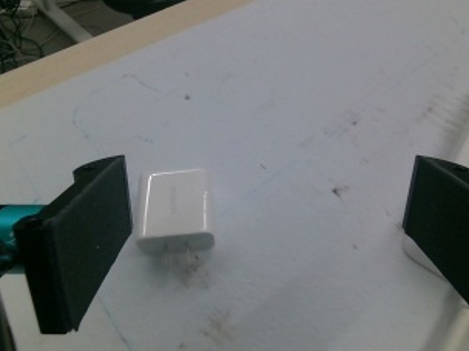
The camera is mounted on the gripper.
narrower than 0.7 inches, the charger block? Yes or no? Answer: no
